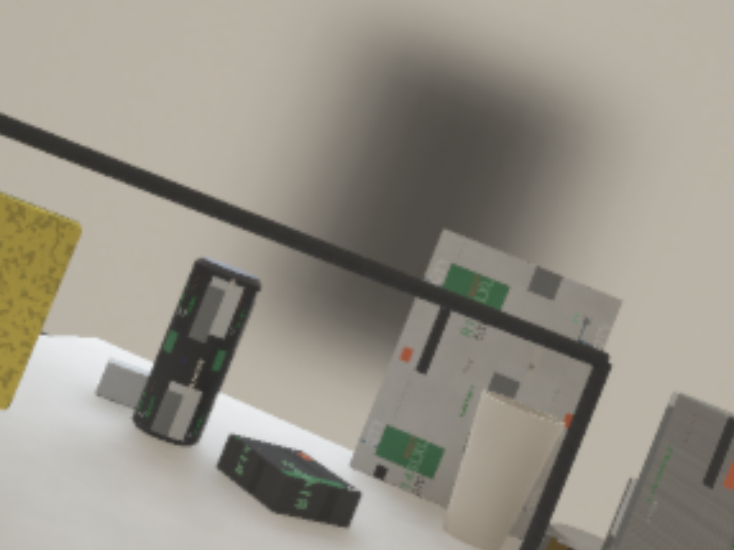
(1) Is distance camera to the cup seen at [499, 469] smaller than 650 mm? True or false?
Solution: false
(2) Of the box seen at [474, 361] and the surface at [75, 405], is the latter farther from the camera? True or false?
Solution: false
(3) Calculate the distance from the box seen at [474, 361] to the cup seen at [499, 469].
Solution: 143 mm
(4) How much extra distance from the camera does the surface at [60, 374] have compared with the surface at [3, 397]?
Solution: 370 mm
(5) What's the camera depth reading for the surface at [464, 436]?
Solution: 1120 mm
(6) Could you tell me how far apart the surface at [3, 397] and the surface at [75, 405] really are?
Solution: 285 mm
